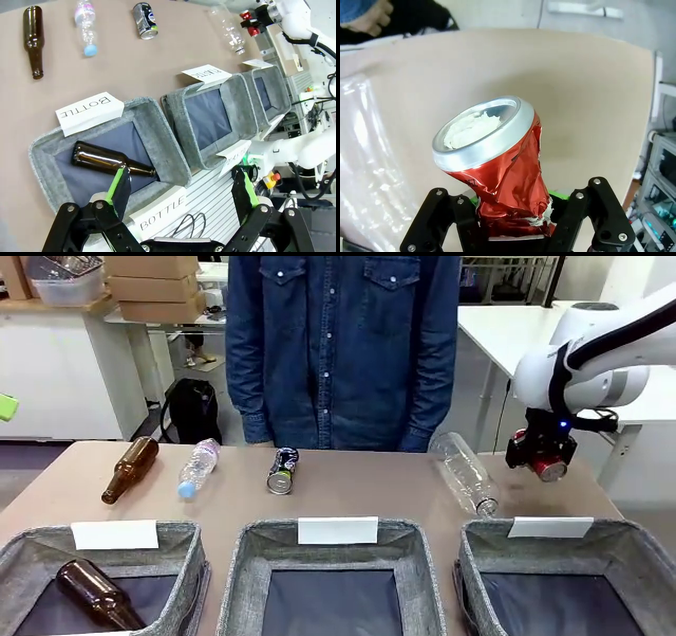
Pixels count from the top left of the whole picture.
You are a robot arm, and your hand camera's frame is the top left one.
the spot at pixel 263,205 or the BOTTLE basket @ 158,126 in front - The spot at pixel 263,205
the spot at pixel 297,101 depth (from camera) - 154 cm
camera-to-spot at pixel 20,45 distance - 33 cm
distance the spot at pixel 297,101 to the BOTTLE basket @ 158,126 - 171 cm
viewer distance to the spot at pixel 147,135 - 47 cm
